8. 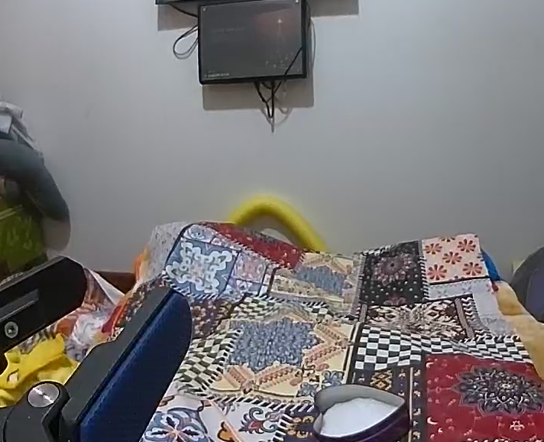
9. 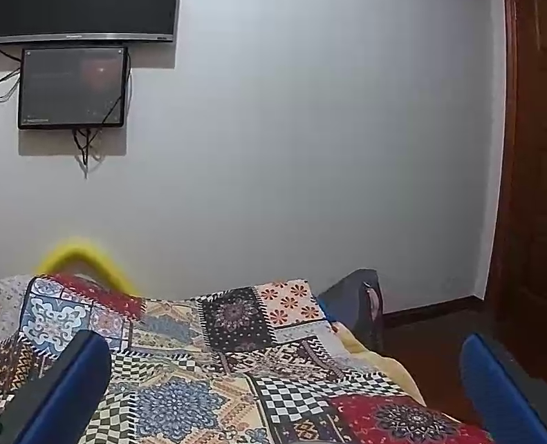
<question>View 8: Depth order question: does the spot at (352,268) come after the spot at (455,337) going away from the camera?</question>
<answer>Yep</answer>
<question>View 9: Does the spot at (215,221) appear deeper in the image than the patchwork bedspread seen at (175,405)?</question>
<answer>Yep</answer>
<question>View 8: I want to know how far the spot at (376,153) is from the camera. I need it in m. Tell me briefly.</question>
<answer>1.64 m.</answer>
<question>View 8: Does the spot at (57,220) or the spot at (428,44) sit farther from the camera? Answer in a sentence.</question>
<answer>The spot at (57,220) sits farther back.</answer>
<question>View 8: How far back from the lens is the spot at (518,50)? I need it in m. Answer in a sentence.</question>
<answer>I'd say 1.44 m.</answer>
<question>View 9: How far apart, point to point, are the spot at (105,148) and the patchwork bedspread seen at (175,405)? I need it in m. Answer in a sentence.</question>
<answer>It's about 1.16 m.</answer>
